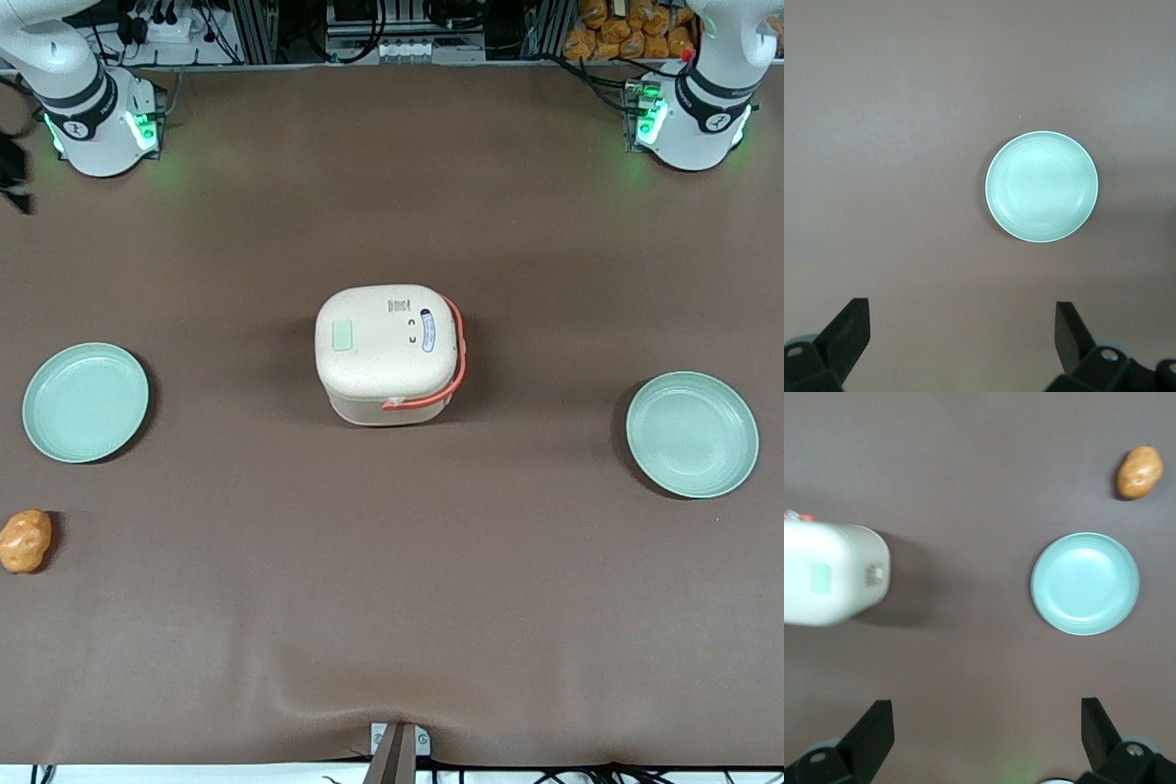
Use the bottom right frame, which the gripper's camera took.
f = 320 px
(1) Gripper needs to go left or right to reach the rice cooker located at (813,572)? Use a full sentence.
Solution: From the hand's current position, the rice cooker located at (813,572) is to the left.
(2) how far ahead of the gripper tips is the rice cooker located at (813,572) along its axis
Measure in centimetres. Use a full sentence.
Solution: Only counting the approach direction, the rice cooker located at (813,572) is forward of the fingertip plane by 30.7 centimetres.
